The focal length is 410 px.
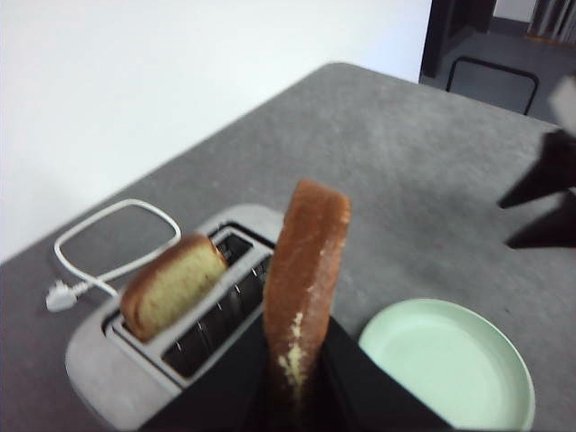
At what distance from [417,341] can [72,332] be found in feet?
1.54

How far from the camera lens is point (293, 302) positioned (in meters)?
0.09

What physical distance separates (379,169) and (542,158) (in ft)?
1.35

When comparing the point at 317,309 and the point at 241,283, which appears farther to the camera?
the point at 241,283

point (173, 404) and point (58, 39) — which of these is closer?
point (173, 404)

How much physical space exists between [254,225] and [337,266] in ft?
1.14

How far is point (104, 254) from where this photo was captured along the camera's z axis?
0.67m

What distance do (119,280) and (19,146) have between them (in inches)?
9.68

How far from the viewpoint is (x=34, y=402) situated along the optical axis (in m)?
0.51

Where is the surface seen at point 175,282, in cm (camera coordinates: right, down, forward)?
(-10.1, 6.0, 37.3)

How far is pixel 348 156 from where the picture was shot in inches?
32.90

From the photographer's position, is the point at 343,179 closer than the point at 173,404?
No

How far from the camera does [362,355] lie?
0.290 ft

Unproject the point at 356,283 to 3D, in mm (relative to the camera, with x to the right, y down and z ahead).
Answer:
(103, 101, 614)

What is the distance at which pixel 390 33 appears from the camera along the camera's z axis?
4.501 feet

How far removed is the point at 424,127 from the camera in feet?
2.95

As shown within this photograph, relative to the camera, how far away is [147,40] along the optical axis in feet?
2.30
